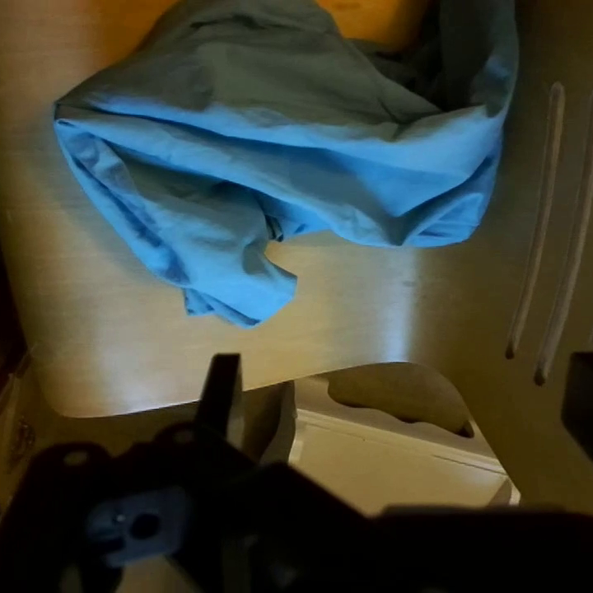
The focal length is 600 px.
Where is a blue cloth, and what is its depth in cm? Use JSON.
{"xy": [263, 134], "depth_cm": 36.9}
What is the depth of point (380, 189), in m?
0.459
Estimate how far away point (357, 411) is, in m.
1.070
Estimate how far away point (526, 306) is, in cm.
46.1
